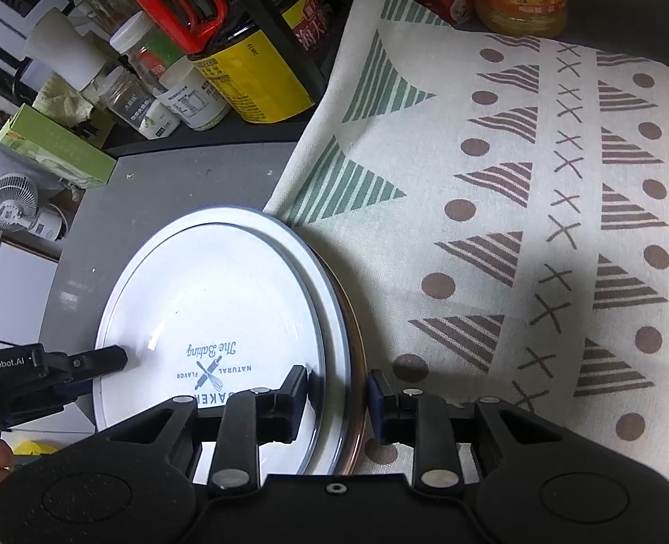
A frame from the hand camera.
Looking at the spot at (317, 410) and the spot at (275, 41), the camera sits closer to the spot at (317, 410).
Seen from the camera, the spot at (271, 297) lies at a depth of 16.8 cm.
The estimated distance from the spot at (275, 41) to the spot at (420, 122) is 10.7 cm.
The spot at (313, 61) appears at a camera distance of 19.0 cm.
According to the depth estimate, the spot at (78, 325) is 31.8 cm from the camera.
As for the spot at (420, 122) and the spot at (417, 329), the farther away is the spot at (420, 122).
